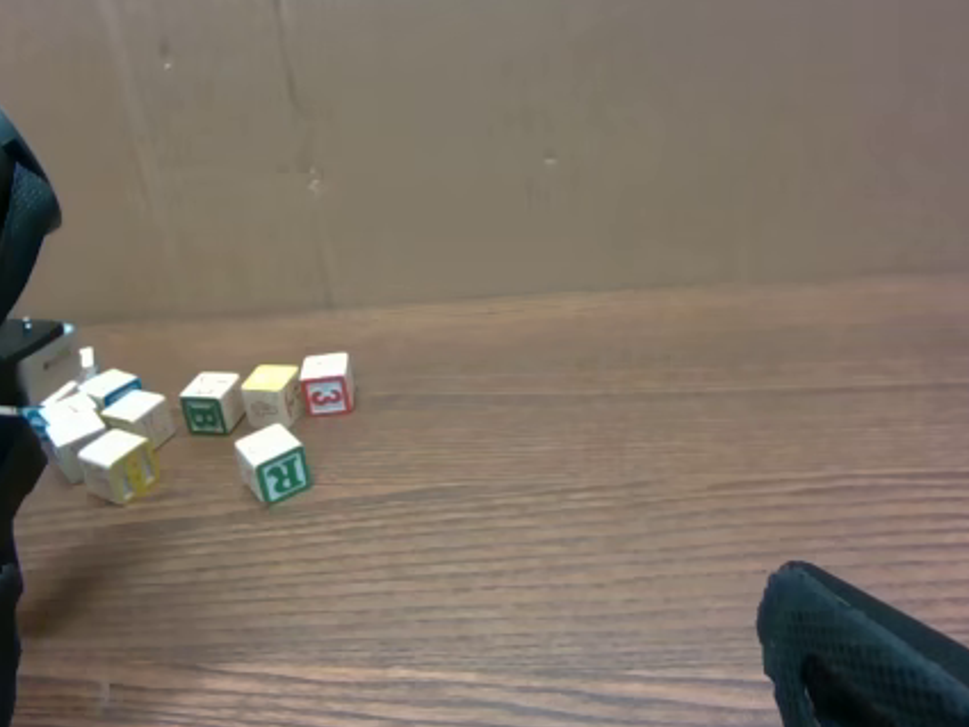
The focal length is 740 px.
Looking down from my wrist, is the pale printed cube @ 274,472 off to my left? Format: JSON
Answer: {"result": true}
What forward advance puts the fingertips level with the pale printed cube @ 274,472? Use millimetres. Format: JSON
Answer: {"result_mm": 264}
